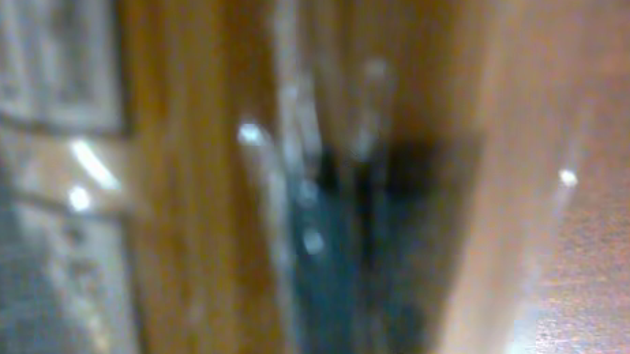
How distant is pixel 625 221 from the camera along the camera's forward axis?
284 mm

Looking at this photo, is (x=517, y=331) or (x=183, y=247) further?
(x=183, y=247)

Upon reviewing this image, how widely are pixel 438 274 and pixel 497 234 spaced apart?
45 millimetres

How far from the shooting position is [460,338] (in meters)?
0.292

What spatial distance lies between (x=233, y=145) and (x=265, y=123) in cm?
2.7

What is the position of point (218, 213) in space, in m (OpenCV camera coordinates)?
(-0.067, 0.025, 0.305)

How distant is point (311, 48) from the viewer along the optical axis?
29.4 centimetres

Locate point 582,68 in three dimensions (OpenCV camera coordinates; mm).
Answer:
(172, -70, 287)

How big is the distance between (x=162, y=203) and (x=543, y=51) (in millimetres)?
275

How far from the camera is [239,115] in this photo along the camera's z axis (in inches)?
11.88

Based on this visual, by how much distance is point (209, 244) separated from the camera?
30.6 centimetres

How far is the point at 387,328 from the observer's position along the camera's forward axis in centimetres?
29.4

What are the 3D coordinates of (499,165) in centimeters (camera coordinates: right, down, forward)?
(11.8, -0.8, 29.0)

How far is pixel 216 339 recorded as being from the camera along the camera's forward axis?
1.007 feet

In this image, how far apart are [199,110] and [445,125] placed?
0.547ft

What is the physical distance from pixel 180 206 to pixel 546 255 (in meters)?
0.242

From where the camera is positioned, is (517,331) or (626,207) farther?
(626,207)

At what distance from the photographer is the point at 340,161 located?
29.4cm

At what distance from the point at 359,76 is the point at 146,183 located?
16.6cm

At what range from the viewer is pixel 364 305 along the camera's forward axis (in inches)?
11.58
